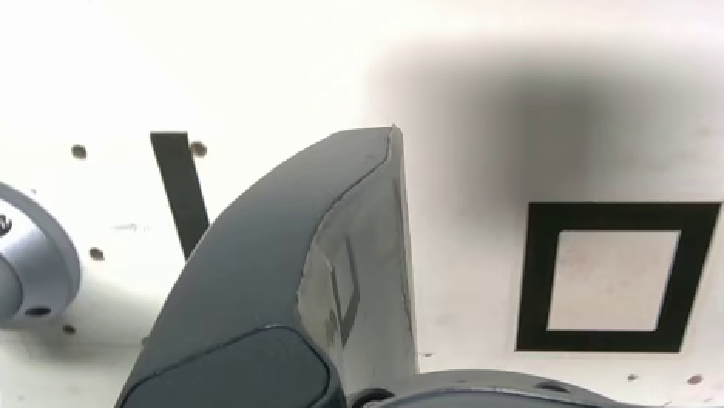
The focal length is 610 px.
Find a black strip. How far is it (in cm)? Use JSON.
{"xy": [693, 220], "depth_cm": 30.8}
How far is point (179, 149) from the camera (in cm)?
30.5
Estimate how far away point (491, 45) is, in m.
0.268
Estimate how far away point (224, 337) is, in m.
0.074
